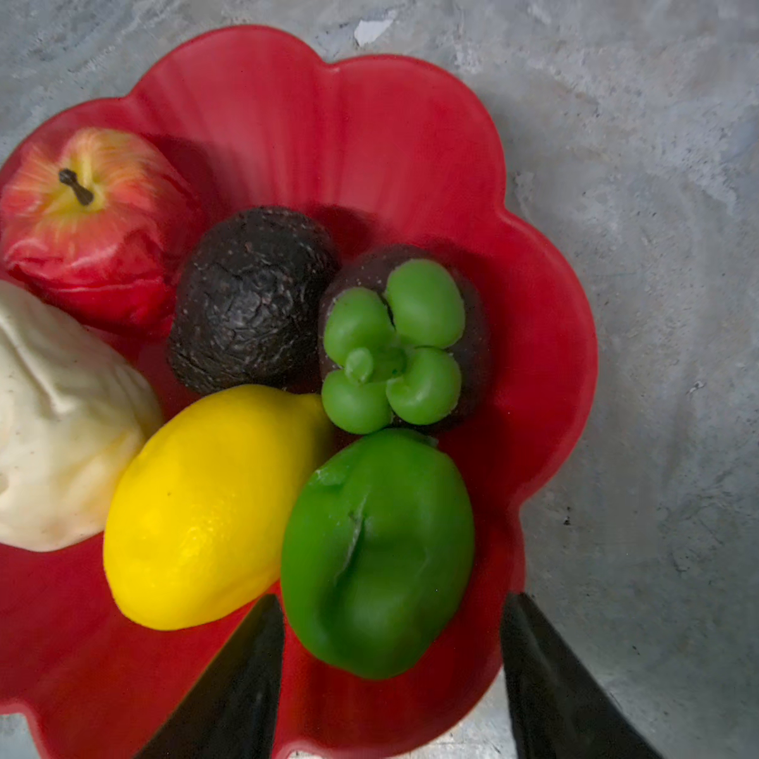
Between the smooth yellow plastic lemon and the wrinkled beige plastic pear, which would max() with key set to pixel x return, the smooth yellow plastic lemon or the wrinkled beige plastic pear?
The smooth yellow plastic lemon

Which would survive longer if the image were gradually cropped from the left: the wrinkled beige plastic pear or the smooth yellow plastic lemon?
The smooth yellow plastic lemon

